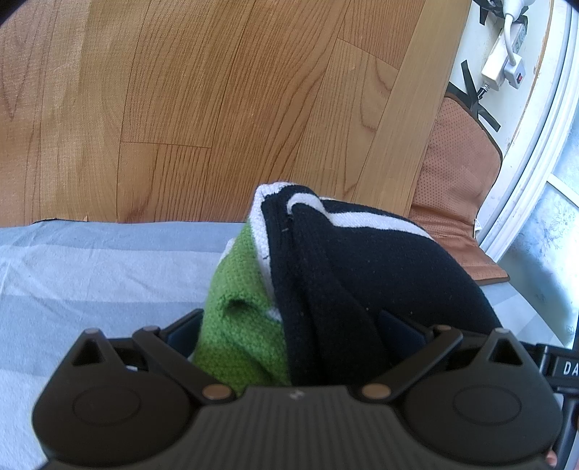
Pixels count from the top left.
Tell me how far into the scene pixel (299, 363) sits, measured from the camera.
10.0 centimetres
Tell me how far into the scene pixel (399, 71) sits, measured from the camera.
24.1 centimetres
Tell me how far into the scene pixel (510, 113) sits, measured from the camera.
38.3 centimetres
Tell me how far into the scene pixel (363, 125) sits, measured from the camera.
27.1 centimetres
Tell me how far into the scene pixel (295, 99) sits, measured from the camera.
22.9 centimetres
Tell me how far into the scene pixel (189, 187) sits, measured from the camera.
23.9 centimetres
